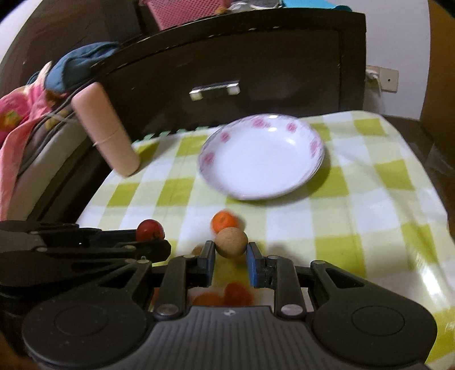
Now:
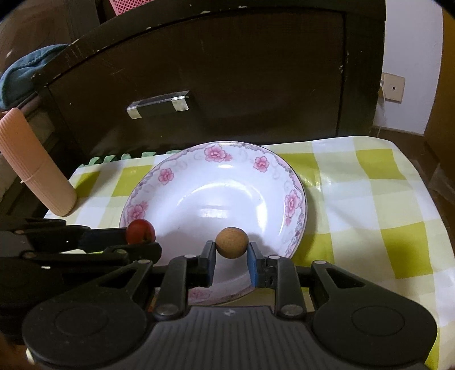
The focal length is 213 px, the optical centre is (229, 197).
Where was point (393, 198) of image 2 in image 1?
[380, 147]
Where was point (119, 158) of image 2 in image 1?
[175, 132]
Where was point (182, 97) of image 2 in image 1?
[236, 84]
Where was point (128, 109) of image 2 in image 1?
[191, 92]
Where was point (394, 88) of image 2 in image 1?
[389, 80]
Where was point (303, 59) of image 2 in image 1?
[314, 61]
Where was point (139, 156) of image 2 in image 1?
[194, 129]
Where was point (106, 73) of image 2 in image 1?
[172, 65]
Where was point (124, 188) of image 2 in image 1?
[186, 150]
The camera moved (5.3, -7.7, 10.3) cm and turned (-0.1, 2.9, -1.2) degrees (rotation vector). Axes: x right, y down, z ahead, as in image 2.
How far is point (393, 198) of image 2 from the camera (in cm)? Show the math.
In image 1: (380, 147)
Lens distortion: too large to triangulate
Depth ≈ 17.8 cm
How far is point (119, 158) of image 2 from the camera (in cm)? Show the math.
In image 1: (175, 132)
Lens distortion: too large to triangulate
Depth ≈ 34.1 cm
